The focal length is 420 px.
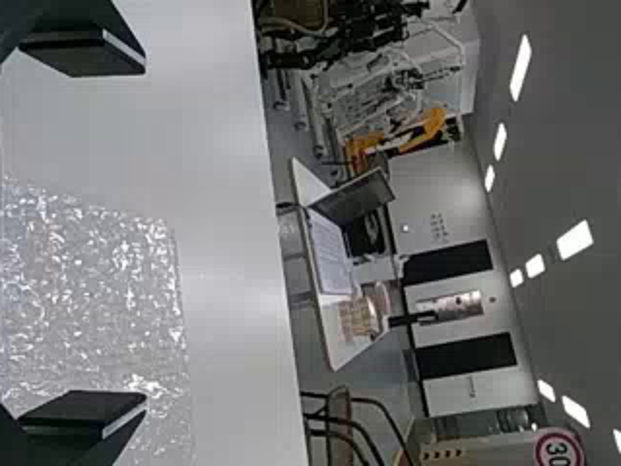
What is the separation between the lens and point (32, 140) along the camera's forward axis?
0.861 feet

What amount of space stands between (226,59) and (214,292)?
33.4 cm

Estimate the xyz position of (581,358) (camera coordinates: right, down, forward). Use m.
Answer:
(3.694, 1.716, 5.390)

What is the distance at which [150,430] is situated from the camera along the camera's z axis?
26.6cm

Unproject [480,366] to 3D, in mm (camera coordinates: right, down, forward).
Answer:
(3684, 2889, 8806)

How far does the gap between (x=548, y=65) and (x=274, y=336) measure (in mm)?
5152

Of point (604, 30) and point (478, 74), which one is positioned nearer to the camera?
point (604, 30)

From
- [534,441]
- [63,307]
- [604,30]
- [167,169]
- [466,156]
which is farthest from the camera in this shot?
[466,156]

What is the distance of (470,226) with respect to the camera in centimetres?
842.6

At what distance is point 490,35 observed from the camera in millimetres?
6454

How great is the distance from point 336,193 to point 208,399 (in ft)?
2.81

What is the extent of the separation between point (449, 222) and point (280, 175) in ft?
19.84

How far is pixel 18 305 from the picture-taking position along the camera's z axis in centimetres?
21.0

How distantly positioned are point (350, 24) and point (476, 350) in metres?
7.78

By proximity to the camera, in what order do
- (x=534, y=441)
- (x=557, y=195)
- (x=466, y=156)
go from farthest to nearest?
(x=466, y=156), (x=534, y=441), (x=557, y=195)

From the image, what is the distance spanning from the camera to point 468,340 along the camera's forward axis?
29.089 feet

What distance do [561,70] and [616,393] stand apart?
363.9cm

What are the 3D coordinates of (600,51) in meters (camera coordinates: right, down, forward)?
(2.394, -1.504, 3.228)

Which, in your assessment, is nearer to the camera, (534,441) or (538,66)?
(538,66)

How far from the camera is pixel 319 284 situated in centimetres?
114.4

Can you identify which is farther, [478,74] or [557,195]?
[478,74]

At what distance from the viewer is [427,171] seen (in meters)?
8.62

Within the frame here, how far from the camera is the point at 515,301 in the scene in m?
8.48
